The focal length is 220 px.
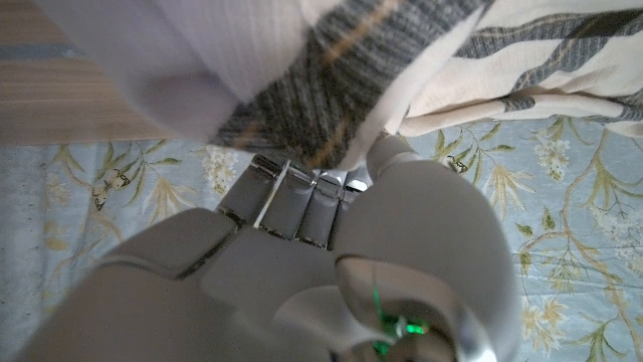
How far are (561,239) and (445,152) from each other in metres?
0.280

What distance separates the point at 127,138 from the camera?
1.375 ft

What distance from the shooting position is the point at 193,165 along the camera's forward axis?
0.451 m

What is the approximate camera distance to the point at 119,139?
0.422 metres

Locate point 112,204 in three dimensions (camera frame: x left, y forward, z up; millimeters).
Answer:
(428, 448, -29)

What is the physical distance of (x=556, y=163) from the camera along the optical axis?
0.461 metres

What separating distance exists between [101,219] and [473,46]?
0.651 meters

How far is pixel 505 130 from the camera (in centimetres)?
46.4

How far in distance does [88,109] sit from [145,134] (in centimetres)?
11.1

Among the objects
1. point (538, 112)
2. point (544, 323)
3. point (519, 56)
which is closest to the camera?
point (519, 56)

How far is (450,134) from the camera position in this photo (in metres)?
0.462

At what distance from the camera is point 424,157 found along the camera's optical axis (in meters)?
0.457

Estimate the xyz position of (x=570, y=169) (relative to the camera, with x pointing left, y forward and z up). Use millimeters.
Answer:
(-504, 460, 37)

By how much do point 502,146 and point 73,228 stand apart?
0.882 metres

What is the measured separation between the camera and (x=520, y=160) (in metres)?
0.460

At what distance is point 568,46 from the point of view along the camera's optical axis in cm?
20.4

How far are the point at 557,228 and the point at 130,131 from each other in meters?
0.827

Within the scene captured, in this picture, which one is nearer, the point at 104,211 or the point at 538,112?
the point at 538,112

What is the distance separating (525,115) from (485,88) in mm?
130

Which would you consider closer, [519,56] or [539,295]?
[519,56]

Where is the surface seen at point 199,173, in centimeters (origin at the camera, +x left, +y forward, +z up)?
(25.4, 45.0, 2.8)

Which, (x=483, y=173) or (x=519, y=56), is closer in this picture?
(x=519, y=56)

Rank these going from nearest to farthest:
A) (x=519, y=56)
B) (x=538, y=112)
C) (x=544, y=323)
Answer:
(x=519, y=56) → (x=538, y=112) → (x=544, y=323)
